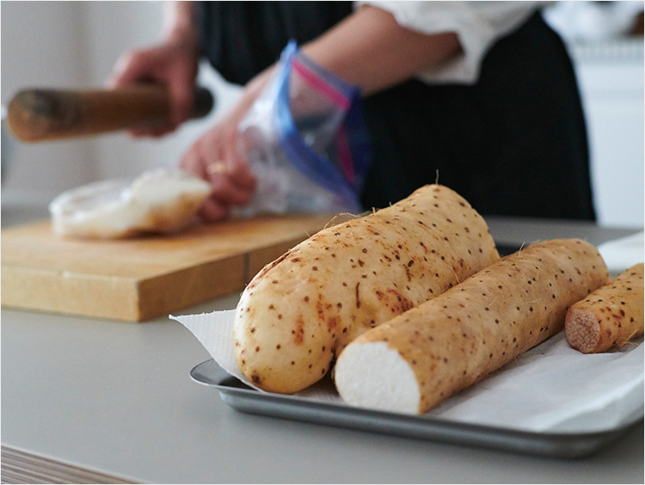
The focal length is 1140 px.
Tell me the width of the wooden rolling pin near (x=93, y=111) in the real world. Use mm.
Close to 50 millimetres.
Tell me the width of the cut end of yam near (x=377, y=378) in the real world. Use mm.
Close to 60 millimetres.
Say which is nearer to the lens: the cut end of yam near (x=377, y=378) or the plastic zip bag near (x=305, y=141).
The cut end of yam is closer.
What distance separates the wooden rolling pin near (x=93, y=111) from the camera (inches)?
That's 51.9 inches.
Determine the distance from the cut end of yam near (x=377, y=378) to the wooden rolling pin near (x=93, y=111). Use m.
Best guess: 0.680 metres.
